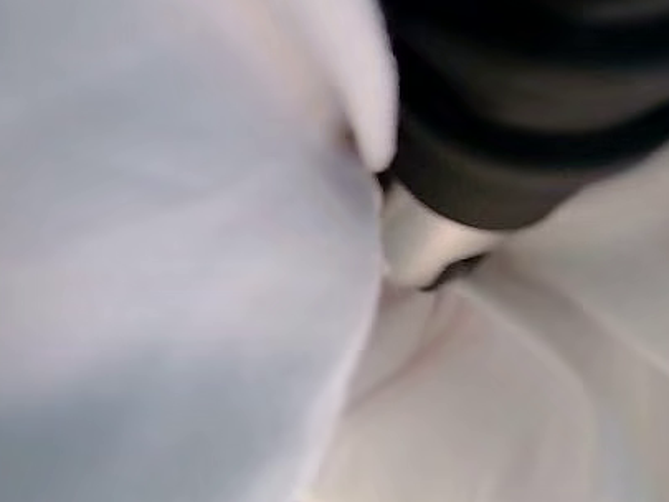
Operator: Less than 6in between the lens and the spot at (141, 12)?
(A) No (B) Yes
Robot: B
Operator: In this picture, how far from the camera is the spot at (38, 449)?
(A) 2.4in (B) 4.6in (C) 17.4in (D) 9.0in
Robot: A
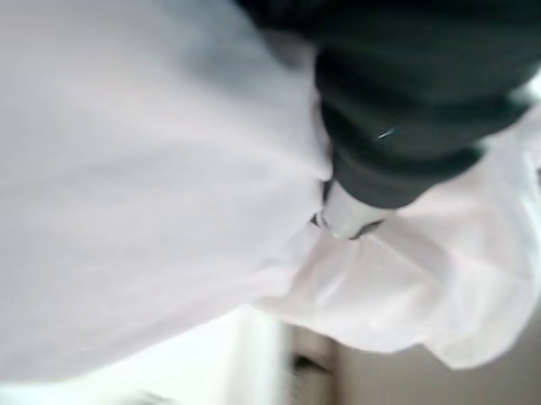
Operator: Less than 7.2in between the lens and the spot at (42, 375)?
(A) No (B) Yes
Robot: B
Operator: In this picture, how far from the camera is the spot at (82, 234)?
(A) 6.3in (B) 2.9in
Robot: B
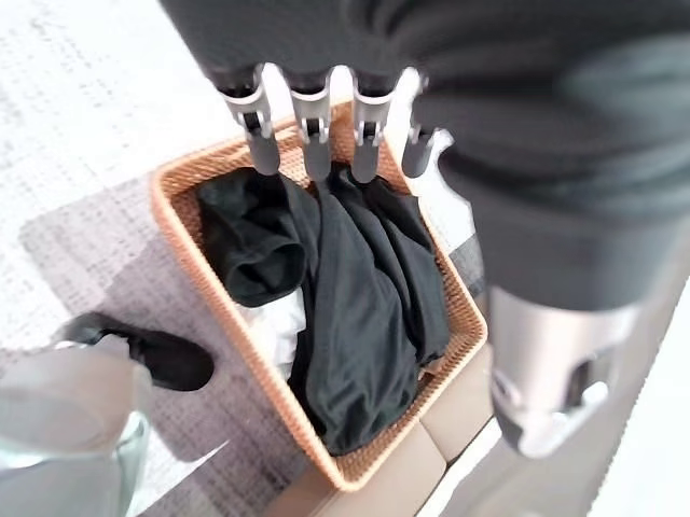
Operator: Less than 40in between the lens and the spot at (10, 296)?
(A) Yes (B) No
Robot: A
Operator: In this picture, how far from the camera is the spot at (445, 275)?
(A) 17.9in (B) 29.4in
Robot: A
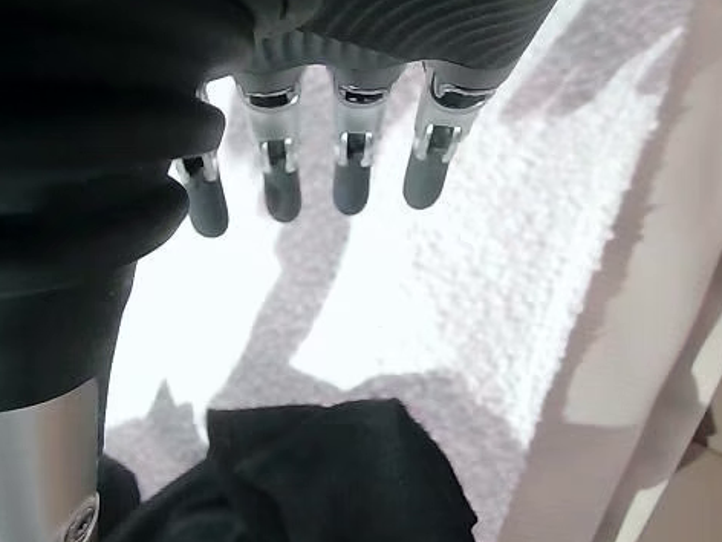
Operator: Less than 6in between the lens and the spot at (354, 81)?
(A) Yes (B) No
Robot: A
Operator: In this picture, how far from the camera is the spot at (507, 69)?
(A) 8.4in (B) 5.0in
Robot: B
